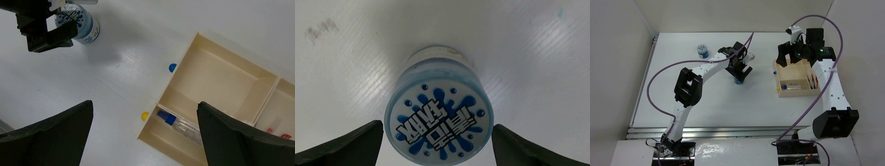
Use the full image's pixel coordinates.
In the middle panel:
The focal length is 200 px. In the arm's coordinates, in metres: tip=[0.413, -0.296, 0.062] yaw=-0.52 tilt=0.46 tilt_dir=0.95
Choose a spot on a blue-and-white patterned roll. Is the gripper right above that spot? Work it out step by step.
Blue-and-white patterned roll: at (439, 127)
Going straight down, the gripper lands at: (435, 126)
Offset right in the image: about 0.003 m
Offset up in the image: about 0.015 m
Image right, in the arm's axes = (cos(yaw), sin(yaw)) = (cos(-0.52), sin(-0.52)) = (0.868, -0.497)
Image up, in the arm's axes = (-sin(yaw), cos(yaw)) = (0.497, 0.868)
Move = offset right * image right + offset up * image up = 0.003 * (0.868, -0.497) + 0.015 * (0.497, 0.868) = (0.010, 0.012) m
New position = tip + move = (0.413, -0.296) + (0.010, 0.012) = (0.423, -0.284) m
Distance to move = sqrt(0.010^2 + 0.012^2) = 0.016 m
Lined up (within 0.02 m)? 0.016 < 0.02, so yes
